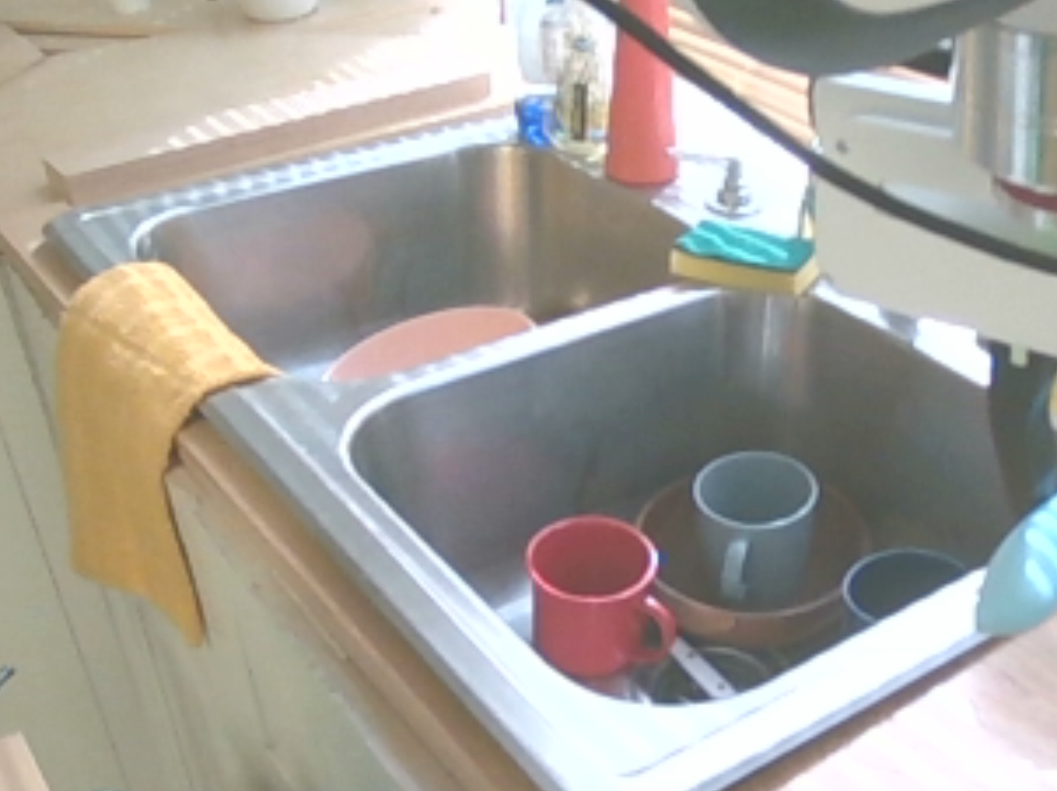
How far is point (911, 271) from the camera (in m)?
0.48
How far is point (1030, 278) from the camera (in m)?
0.45
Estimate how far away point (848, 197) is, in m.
0.48
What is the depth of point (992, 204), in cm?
44.4
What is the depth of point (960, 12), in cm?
32.0
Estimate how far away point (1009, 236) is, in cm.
44.4
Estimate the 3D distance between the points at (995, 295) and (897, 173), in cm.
5.3
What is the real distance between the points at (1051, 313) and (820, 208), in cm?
9.2
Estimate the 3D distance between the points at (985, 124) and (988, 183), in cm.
4.4
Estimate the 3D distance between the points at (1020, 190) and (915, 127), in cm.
4.6
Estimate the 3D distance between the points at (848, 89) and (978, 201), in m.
0.06
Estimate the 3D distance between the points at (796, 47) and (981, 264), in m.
0.15
